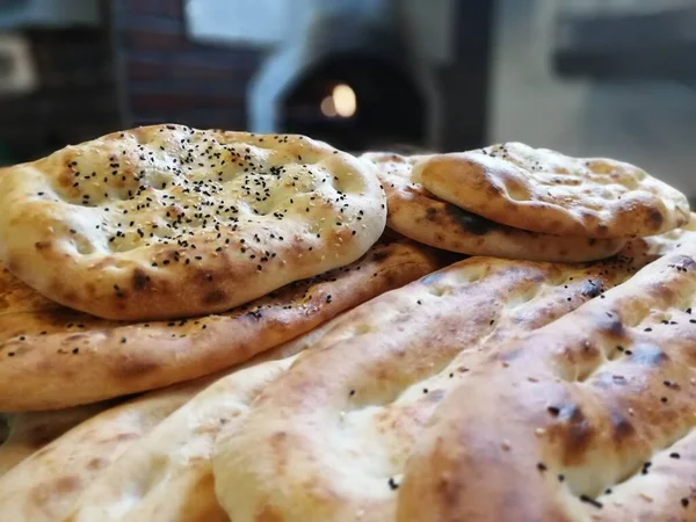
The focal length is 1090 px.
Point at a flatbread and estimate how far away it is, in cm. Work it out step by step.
Position in the image: (555, 191)
Opposite edges: (418, 171), (687, 212)
Apparent size = √((687 − 418)² + (212 − 171)²) = 272 px
Real size ≈ 21.0 cm
Depth = focal length × real size ÷ apparent size = 1090 × 21.0 ÷ 272 = 84.2 cm
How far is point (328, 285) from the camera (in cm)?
79.5
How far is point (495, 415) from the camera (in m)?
0.605
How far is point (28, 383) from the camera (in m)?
0.698
